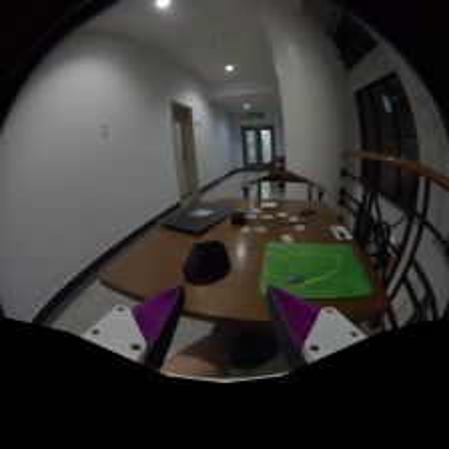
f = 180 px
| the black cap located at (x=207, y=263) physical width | 3.4 inches. |
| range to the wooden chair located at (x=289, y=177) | 55.5 inches. |
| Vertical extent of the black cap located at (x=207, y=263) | 2.6 inches. |
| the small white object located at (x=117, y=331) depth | 2.6 inches. |
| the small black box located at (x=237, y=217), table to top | 1.2 inches. |
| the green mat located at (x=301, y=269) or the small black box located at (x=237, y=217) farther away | The small black box. |
